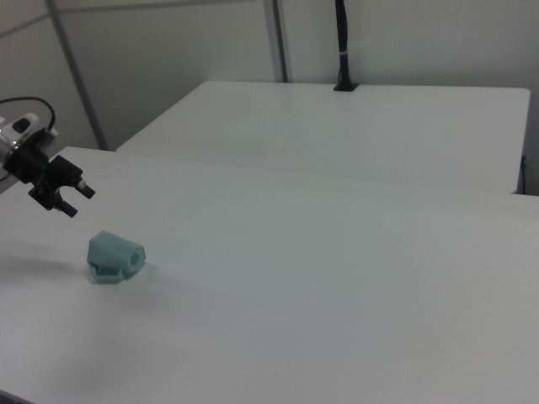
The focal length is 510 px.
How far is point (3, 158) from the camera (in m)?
1.014
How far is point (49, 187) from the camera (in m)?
1.079
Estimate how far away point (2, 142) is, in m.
1.008
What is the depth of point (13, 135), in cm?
101.6
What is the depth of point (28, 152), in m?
1.036
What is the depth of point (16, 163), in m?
1.026
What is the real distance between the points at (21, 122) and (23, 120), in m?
0.005
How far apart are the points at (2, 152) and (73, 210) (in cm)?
19.4
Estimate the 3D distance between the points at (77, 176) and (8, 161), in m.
0.139
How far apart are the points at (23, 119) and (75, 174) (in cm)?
14.7
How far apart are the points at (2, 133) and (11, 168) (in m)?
0.072
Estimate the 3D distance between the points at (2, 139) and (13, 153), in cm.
3.5
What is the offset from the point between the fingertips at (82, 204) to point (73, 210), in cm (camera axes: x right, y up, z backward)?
-2.9, -1.5, -2.8
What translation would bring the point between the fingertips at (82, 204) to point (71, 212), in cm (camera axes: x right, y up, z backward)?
-3.2, -1.9, -2.3
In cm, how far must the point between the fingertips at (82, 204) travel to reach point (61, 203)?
5.4
